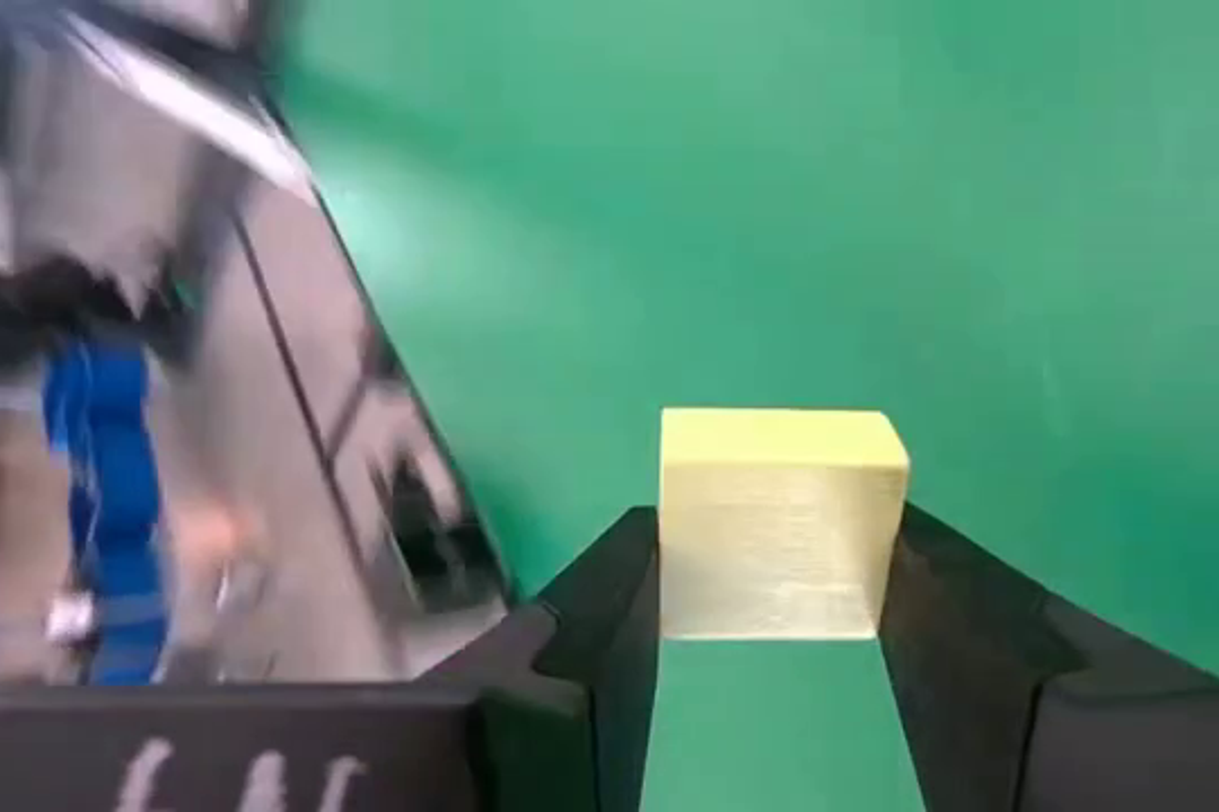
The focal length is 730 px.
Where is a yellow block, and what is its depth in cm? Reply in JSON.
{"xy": [782, 519], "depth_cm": 8.9}
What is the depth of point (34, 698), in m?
0.035
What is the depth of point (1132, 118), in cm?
15.8
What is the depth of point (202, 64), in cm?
47.6
